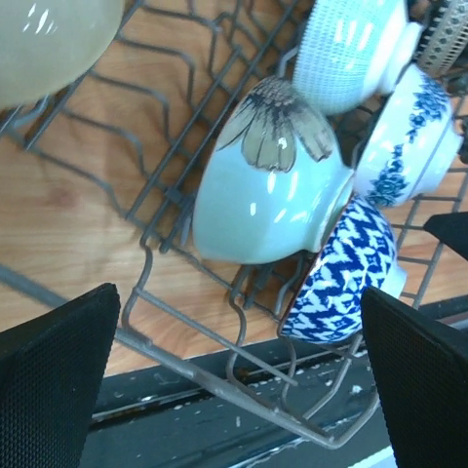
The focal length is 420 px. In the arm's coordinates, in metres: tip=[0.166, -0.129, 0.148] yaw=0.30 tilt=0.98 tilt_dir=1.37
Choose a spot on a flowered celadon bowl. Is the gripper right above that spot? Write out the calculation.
Flowered celadon bowl: at (261, 195)
Going straight down, the gripper lands at: (108, 255)
Error right in the image ≈ 0.050 m
Error up in the image ≈ 0.037 m
Image right, in the arm's axes = (cos(yaw), sin(yaw)) = (cos(0.30), sin(0.30)) = (0.955, 0.296)
Image up, in the arm's axes = (-sin(yaw), cos(yaw)) = (-0.296, 0.955)
Move = error right * image right + error up * image up = 0.050 * (0.955, 0.296) + 0.037 * (-0.296, 0.955) = (0.037, 0.050) m
New position = tip + move = (0.166, -0.129) + (0.037, 0.050) = (0.203, -0.079) m
Distance to move = sqrt(0.037^2 + 0.050^2) = 0.062 m
Lined up (within 0.02 m)? 0.062 >= 0.02, so no
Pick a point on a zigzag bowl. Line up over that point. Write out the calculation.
Zigzag bowl: at (344, 278)
Going straight down, the gripper lands at: (108, 255)
Error right in the image ≈ 0.105 m
Error up in the image ≈ -0.009 m
Image right, in the arm's axes = (cos(yaw), sin(yaw)) = (cos(0.30), sin(0.30)) = (0.955, 0.296)
Image up, in the arm's axes = (-sin(yaw), cos(yaw)) = (-0.296, 0.955)
Move = error right * image right + error up * image up = 0.105 * (0.955, 0.296) + (-0.009) * (-0.296, 0.955) = (0.103, 0.022) m
New position = tip + move = (0.166, -0.129) + (0.103, 0.022) = (0.269, -0.107) m
Distance to move = sqrt(0.103^2 + 0.022^2) = 0.105 m
Lined up before the move (within 0.02 m)? 0.105 >= 0.02, so no
